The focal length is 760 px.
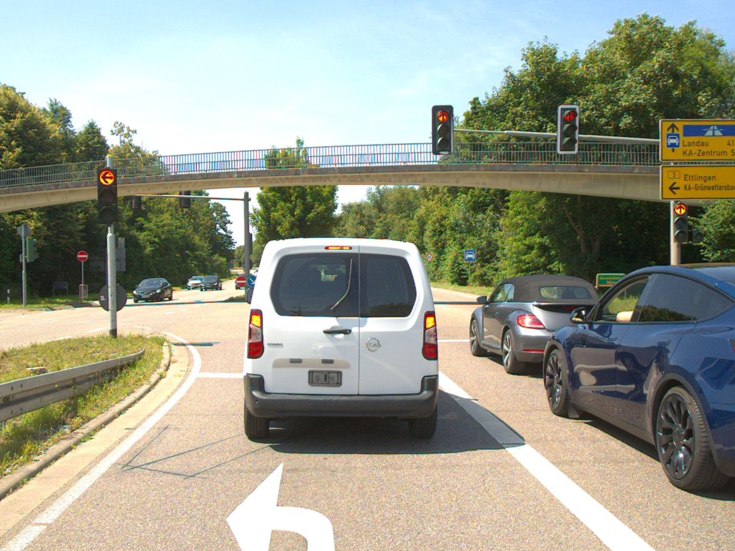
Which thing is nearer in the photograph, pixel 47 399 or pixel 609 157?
pixel 47 399

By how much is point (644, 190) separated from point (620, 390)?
29.6m

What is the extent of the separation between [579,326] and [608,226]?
138 ft

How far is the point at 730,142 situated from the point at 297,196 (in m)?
29.2

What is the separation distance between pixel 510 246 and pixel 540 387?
3835 centimetres

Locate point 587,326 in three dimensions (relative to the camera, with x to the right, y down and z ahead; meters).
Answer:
(2.26, 0.50, 7.95)

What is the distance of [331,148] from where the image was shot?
36965 millimetres

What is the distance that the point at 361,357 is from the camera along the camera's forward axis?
657 centimetres

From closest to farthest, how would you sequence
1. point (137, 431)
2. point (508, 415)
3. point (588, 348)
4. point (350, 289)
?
point (350, 289)
point (137, 431)
point (588, 348)
point (508, 415)

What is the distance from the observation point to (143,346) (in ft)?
45.4

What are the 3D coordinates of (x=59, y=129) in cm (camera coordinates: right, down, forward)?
(-2483, -1124, 6087)

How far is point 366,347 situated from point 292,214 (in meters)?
42.7

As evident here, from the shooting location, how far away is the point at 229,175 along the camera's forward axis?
3823 cm

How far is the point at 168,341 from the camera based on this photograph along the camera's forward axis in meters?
16.1

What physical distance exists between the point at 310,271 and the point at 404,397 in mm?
2223

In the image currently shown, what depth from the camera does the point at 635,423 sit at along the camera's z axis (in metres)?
7.16

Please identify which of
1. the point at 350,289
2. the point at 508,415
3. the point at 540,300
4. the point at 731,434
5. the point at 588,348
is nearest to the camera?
the point at 731,434

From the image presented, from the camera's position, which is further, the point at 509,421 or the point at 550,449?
the point at 509,421

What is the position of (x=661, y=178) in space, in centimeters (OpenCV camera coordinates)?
(863, -273, 2267)

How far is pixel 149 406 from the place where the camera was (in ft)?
28.0

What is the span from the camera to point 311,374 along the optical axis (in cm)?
657

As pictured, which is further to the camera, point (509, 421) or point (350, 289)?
point (509, 421)

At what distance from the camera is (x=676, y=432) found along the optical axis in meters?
5.83
